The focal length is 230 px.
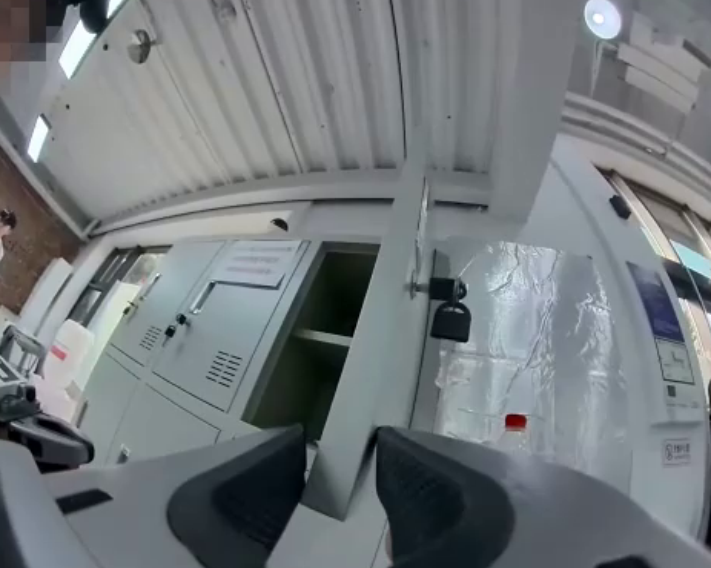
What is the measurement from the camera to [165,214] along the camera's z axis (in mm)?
2033

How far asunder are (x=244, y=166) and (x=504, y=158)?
69.75 inches

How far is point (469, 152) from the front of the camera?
1259 mm

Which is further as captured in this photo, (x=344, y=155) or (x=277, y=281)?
(x=344, y=155)

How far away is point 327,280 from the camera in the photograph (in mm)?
591

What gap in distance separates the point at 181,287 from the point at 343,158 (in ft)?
4.424

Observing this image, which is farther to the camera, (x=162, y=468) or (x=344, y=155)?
(x=344, y=155)

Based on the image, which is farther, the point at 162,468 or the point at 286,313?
the point at 286,313

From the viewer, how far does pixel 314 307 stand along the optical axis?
53.3cm

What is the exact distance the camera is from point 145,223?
222.2 centimetres

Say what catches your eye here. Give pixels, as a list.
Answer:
- black tag (450,320)

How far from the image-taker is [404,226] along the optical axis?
0.157 metres

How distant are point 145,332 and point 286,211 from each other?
125.9 cm

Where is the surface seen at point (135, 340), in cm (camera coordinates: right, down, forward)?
(-59.8, 13.6, 46.7)

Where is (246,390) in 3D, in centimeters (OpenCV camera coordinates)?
(-18.8, 18.1, 34.7)

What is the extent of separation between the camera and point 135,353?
1.432 ft

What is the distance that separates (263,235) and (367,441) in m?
0.629

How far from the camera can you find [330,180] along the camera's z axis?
1501 mm
